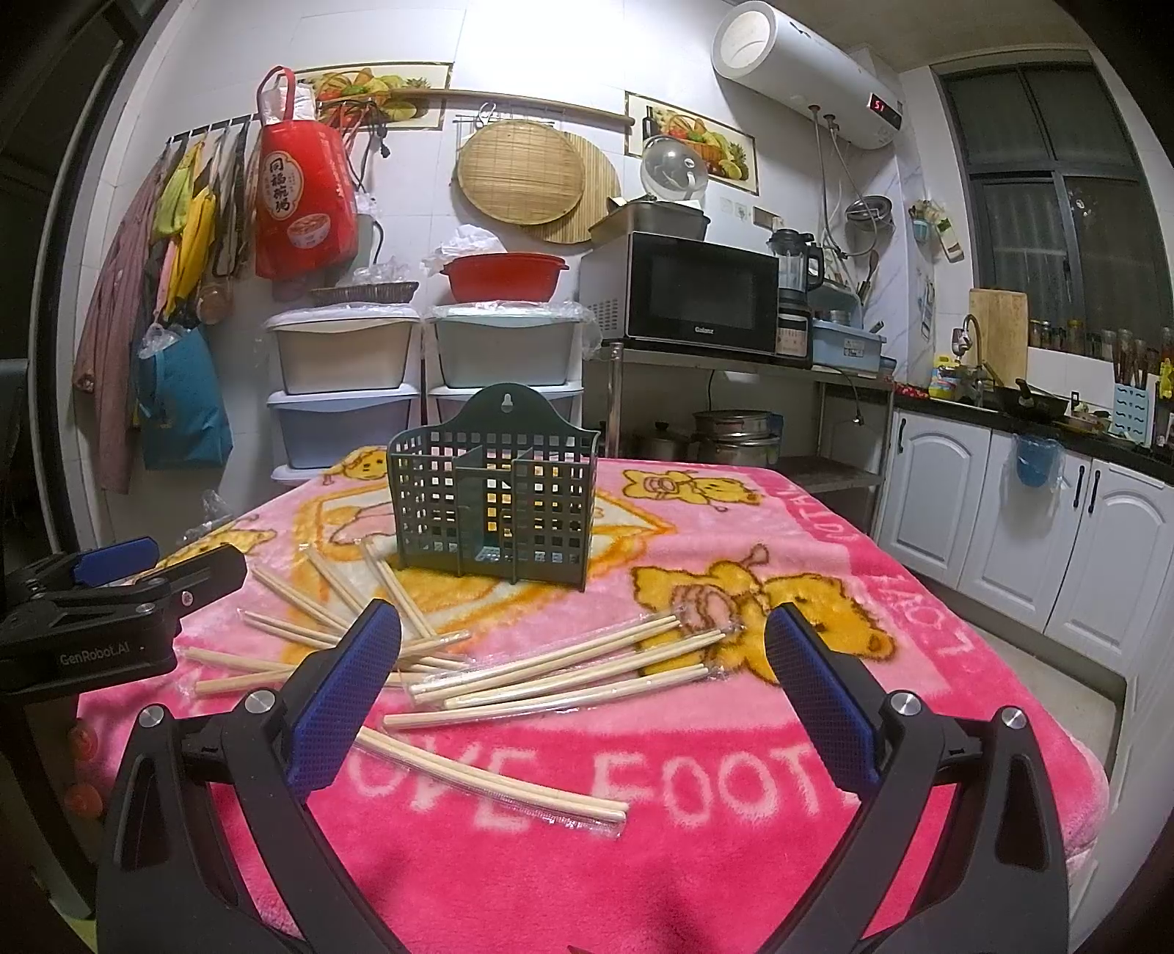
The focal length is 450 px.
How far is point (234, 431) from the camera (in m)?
0.987
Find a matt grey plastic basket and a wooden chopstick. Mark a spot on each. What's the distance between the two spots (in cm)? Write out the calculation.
Matt grey plastic basket: at (491, 488), depth ≈ 35.9 cm
Wooden chopstick: at (646, 684), depth ≈ 24.4 cm
Offset in the image plane ≈ 15.8 cm
Depth offset = 35.9 - 24.4 = 11.5 cm
Distance = sqrt(offset in the image plane^2 + depth offset^2) = sqrt(15.8^2 + 11.5^2) = 19.5 cm
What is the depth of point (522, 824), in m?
0.151
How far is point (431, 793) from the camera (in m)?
0.162
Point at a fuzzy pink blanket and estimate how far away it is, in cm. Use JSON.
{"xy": [735, 820], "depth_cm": 15.0}
